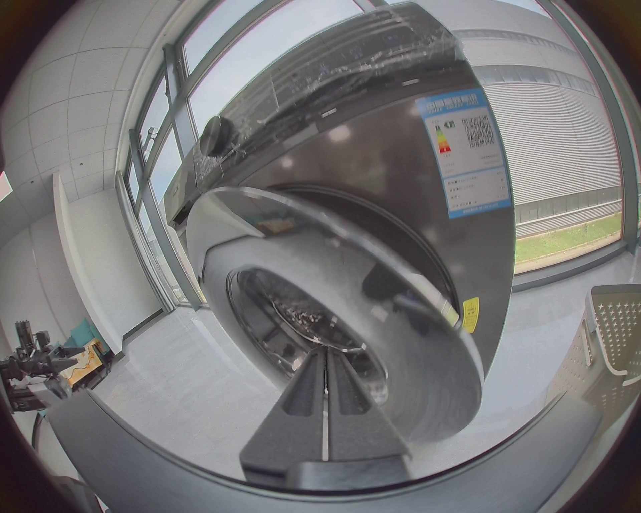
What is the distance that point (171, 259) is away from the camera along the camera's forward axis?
181.5 cm

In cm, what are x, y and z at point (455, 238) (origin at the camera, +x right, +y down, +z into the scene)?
(12.5, -1.6, 13.7)

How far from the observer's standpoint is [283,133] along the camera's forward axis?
0.505 feet

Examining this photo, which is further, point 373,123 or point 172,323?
point 172,323

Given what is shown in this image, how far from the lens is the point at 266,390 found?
0.65m

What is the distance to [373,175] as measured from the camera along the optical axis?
146mm

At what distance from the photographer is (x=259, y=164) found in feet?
0.60

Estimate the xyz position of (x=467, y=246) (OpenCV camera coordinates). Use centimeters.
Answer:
(13.8, -0.9, 13.4)

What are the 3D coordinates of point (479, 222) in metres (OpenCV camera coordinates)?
(0.143, -0.030, 0.121)

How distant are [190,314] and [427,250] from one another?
279.2 centimetres

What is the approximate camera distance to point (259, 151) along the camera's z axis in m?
0.17

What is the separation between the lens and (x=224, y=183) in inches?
8.43

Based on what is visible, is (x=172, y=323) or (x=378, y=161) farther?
(x=172, y=323)

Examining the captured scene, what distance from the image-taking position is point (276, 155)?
170 mm

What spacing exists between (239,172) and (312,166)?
103 millimetres

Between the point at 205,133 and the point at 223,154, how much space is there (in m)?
0.05

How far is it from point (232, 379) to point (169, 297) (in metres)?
2.81

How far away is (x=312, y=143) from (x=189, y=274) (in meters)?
2.54

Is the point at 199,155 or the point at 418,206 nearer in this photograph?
the point at 418,206

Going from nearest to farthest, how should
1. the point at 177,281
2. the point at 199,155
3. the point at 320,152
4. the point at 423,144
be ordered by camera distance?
1. the point at 423,144
2. the point at 320,152
3. the point at 199,155
4. the point at 177,281

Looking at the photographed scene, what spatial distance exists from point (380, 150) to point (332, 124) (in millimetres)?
50

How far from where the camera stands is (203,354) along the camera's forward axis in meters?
1.05

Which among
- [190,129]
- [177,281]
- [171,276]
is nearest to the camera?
[190,129]
